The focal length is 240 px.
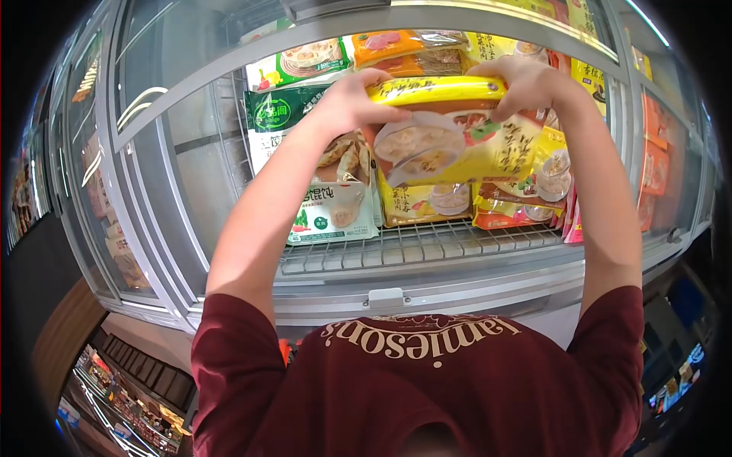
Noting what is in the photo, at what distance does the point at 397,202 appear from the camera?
0.590m

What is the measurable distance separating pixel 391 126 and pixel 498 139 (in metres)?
0.134

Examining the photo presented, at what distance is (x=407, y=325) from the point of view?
0.219 meters

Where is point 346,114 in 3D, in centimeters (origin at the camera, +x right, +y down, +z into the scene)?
(-2.4, -12.8, 21.7)

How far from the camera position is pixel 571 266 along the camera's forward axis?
25.5cm

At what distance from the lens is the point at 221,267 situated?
0.632 feet

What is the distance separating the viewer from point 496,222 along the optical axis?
1.714ft

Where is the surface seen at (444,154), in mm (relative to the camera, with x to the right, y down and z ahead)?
(97, -111, 282)

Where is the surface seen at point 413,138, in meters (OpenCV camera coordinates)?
(0.054, -0.125, 0.269)

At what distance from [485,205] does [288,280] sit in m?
0.497

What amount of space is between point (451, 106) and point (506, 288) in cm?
22.8

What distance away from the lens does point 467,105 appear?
0.211 metres

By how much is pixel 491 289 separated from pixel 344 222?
37.9 cm

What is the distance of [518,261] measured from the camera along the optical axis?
439mm

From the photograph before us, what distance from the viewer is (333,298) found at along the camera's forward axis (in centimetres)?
29.0

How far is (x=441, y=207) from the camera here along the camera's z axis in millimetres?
610
